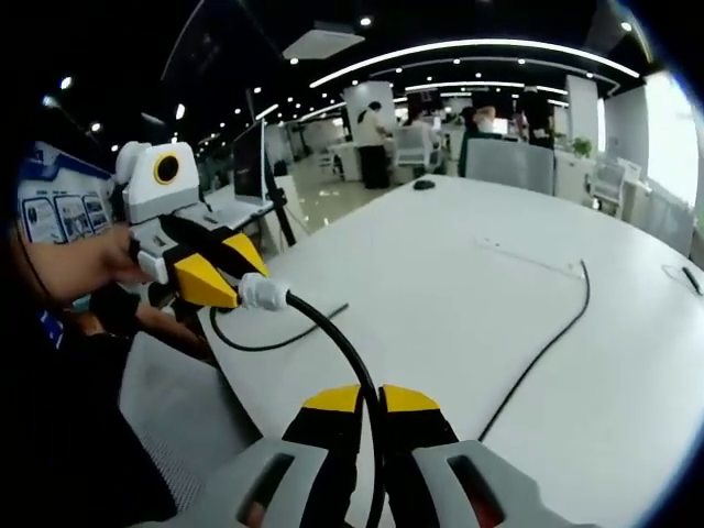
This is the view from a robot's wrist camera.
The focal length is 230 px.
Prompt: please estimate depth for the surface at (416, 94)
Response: ~109.6 in

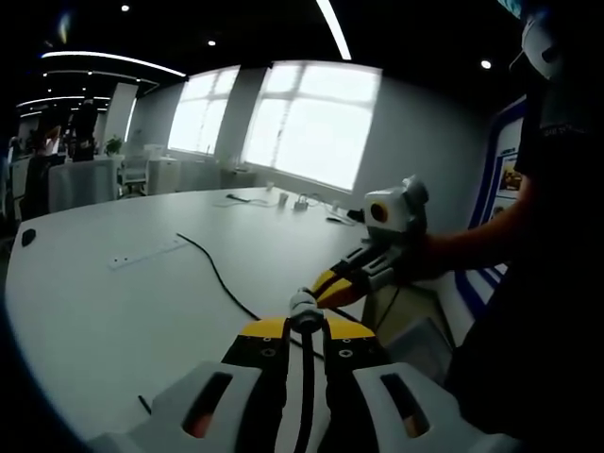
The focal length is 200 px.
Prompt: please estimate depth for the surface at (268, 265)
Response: ~24.3 in

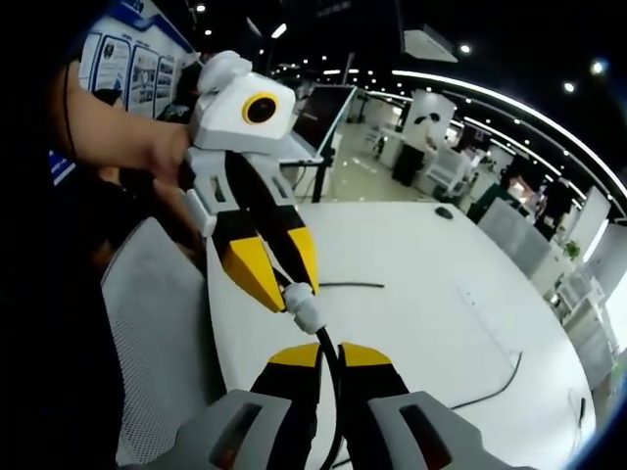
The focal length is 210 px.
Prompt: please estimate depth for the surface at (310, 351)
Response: ~3.6 in

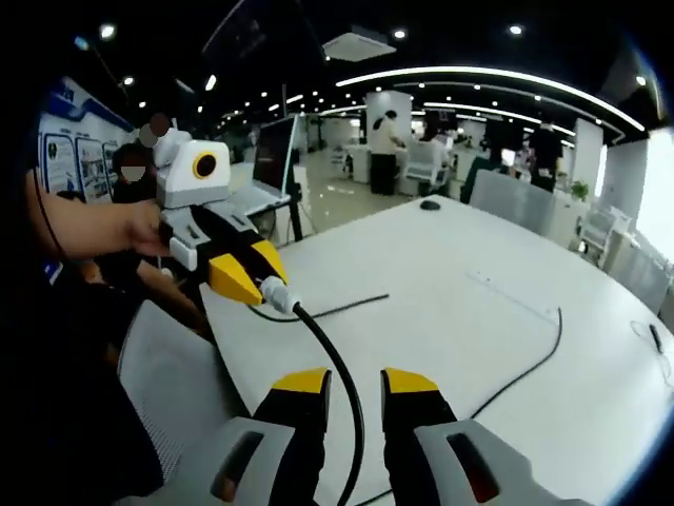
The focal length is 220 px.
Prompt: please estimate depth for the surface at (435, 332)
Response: ~15.2 in

